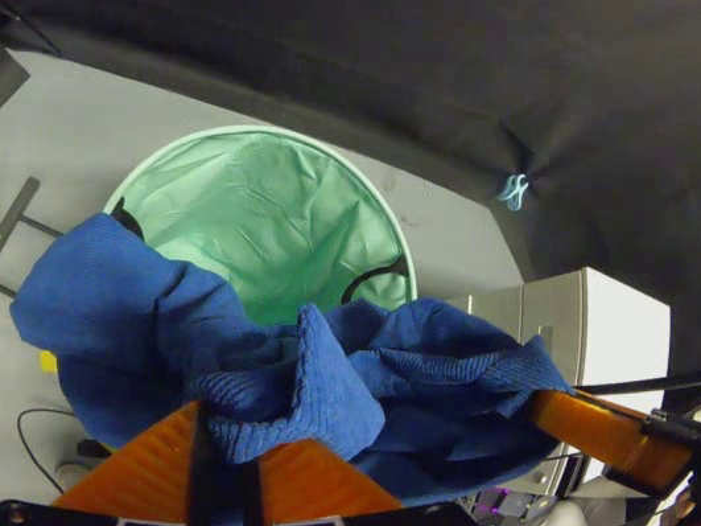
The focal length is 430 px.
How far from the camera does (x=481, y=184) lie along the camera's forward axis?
4.481ft

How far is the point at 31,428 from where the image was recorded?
0.554 meters

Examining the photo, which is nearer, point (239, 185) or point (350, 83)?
point (239, 185)

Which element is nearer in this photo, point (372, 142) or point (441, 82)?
point (441, 82)

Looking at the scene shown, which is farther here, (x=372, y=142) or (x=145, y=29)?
(x=372, y=142)

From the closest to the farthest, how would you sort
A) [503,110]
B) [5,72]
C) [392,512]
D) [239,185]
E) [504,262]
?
[392,512] < [239,185] < [5,72] < [503,110] < [504,262]

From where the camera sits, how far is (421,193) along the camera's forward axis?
1232mm

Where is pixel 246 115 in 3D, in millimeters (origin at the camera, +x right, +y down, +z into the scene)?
(-249, -421, 978)

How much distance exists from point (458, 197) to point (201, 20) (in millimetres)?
970

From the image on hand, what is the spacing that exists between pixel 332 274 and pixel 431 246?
67.0cm

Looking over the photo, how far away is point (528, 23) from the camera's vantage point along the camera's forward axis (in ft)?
2.147

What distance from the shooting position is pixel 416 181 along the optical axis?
1235 mm

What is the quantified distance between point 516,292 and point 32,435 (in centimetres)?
89.6

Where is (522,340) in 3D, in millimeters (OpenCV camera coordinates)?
(279, 140, 628)

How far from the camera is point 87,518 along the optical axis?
6.5cm

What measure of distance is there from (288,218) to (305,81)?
0.480 meters

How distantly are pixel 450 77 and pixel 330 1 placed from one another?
35.6 cm

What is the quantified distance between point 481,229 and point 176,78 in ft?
3.426

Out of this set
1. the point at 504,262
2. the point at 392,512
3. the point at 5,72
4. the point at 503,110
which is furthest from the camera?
the point at 504,262

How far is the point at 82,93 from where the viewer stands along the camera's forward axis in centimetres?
75.2

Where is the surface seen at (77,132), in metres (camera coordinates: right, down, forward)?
(-0.580, -0.320, 0.732)

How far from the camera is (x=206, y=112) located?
925 millimetres

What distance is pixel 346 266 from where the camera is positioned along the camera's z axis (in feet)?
1.827
